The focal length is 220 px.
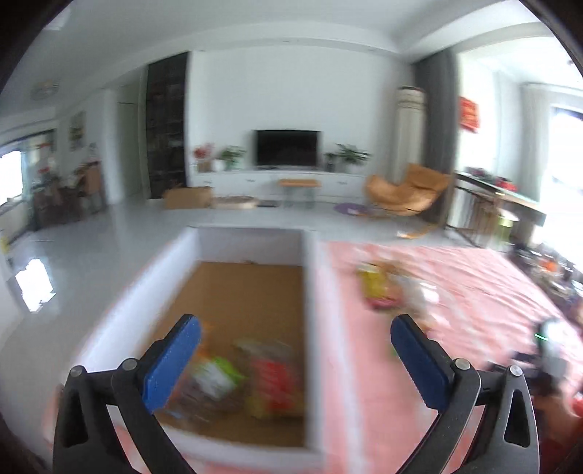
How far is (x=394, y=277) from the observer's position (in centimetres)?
50.0

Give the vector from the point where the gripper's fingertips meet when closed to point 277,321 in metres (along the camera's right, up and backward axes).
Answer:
(-0.031, -0.095, -0.270)

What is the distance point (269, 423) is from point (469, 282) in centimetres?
62.7

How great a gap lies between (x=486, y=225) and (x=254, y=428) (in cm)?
241.0

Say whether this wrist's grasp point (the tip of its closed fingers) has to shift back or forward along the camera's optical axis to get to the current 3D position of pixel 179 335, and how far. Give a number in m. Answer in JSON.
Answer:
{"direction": "back", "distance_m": 0.046}

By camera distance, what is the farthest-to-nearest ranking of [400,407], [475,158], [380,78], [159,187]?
[159,187]
[380,78]
[475,158]
[400,407]

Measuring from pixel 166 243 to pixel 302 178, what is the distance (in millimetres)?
1815

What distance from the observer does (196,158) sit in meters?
2.79

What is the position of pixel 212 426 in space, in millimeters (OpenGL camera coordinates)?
(-106, -226, -208)

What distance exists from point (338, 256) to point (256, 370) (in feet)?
1.37

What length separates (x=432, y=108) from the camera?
2.02 metres

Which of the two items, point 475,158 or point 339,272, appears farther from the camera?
point 475,158

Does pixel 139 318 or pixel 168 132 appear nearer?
pixel 139 318

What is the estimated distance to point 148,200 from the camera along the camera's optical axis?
3.09m

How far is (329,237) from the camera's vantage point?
2.03 m

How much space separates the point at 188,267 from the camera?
1.670ft

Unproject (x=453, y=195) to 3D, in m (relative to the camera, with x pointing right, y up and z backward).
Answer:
(1.863, 0.655, -2.104)

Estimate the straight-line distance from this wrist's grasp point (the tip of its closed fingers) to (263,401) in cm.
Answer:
21.0

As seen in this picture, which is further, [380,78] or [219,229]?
[380,78]

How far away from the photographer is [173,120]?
2.44 meters

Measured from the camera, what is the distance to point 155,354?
69 millimetres

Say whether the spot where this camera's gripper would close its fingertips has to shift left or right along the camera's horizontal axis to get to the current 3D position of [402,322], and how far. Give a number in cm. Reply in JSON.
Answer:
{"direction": "right", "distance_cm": 5.3}

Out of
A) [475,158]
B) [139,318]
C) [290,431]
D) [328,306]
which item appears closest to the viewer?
[290,431]

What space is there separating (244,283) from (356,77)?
126.06 inches

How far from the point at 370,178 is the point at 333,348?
2.18 metres

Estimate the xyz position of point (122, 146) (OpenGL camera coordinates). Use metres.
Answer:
(-3.211, 1.954, -2.917)

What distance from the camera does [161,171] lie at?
2769 mm
